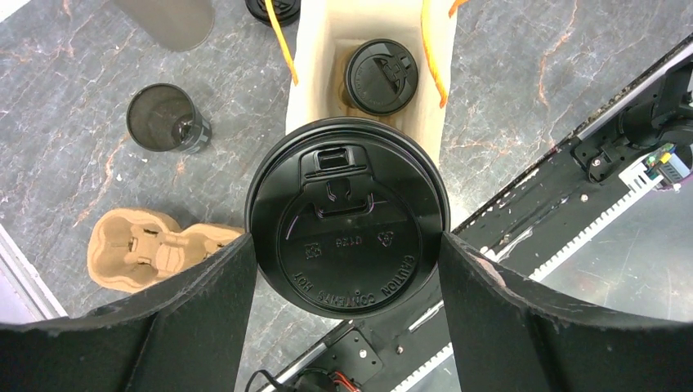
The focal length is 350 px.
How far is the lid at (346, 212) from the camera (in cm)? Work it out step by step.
Actual size ≈ 8.4 cm
Opposite edges: (315, 123), (381, 311)
Apparent size = √((381 − 315)² + (311 − 123)²) = 199 px
Distance = focal length × actual size ÷ apparent size = 350 × 8.4 ÷ 199 = 14.8 cm
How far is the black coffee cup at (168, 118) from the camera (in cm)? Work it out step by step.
Actual size ≈ 9.1 cm
Opposite edges: (167, 150), (171, 85)
Apparent size = √((171 − 167)² + (150 − 85)²) = 65 px
Distance = focal length × actual size ÷ apparent size = 350 × 9.1 ÷ 65 = 49.0 cm
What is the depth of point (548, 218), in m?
0.518
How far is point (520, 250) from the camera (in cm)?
51.6
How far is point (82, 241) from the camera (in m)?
0.531
